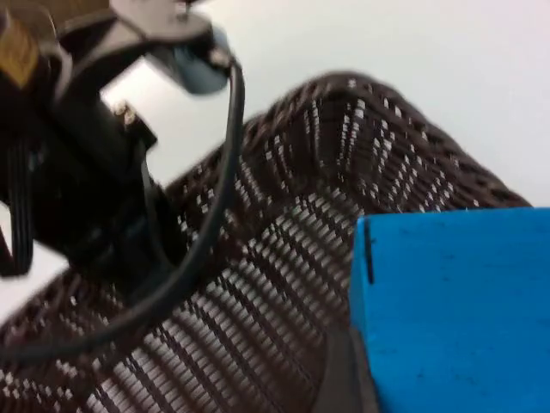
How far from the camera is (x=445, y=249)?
11.1 cm

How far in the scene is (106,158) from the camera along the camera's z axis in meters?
0.221

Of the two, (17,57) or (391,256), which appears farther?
(17,57)

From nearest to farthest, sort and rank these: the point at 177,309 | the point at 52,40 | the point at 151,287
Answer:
the point at 52,40, the point at 151,287, the point at 177,309

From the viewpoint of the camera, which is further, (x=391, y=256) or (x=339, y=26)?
(x=339, y=26)

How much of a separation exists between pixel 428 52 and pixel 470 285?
45.5 cm

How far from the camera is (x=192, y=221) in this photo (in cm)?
30.3

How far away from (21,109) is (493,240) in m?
0.160

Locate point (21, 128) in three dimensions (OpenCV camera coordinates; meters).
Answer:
(-0.091, -0.033, 0.189)

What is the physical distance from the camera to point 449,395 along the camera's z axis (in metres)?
0.096

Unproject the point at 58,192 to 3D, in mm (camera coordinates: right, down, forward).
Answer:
(-88, -12, 216)

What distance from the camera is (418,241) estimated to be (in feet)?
0.371

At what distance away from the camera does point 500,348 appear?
0.324 ft

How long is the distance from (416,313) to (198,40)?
0.154 m

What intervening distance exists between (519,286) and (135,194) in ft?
0.549

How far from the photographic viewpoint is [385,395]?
95 mm

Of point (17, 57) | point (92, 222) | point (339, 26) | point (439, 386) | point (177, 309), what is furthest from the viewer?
point (339, 26)

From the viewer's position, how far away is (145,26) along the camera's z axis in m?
0.215

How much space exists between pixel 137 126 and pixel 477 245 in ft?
0.576

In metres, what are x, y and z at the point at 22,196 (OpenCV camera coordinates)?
(-0.098, -0.010, 0.207)

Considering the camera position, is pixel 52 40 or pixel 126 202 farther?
pixel 126 202

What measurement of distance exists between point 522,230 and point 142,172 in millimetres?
169

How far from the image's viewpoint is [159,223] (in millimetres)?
276
